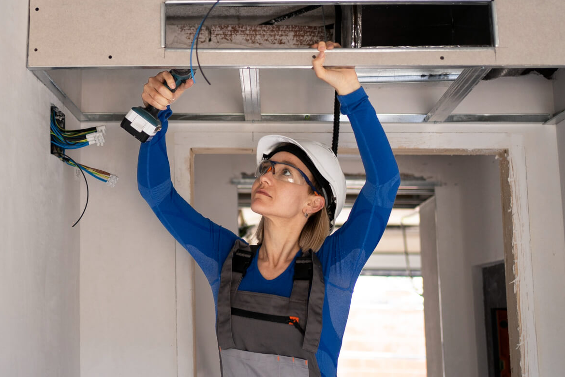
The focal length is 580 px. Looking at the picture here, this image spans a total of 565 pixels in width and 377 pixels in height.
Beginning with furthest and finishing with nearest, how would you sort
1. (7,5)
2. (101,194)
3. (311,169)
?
(101,194), (311,169), (7,5)

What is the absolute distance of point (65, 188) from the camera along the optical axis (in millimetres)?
2029

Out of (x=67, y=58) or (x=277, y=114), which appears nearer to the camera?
(x=67, y=58)

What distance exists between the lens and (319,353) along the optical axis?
1764 millimetres

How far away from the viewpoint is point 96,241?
7.56 feet

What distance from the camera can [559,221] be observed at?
2384mm

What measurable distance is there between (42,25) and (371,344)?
25.2ft

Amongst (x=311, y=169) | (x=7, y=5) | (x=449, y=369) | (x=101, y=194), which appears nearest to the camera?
(x=7, y=5)

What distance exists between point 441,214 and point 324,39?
1799 millimetres

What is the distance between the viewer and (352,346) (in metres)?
8.56

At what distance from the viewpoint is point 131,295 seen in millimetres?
2296

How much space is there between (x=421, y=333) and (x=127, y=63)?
25.7ft

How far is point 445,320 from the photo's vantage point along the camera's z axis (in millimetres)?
3480

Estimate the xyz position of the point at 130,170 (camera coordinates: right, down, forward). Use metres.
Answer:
(-0.63, -0.07, 2.35)

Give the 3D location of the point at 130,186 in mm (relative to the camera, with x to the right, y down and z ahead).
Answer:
(-622, -10, 2340)

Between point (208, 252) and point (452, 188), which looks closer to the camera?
point (208, 252)

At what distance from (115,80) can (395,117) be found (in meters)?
1.18

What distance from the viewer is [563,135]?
2389 mm

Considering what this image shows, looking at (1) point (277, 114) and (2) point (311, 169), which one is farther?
(1) point (277, 114)

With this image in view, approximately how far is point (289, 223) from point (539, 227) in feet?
3.55

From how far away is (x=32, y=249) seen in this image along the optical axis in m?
1.67

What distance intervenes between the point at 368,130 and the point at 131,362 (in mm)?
1304

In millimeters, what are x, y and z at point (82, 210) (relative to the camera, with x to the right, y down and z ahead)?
(-810, 90, 2301)
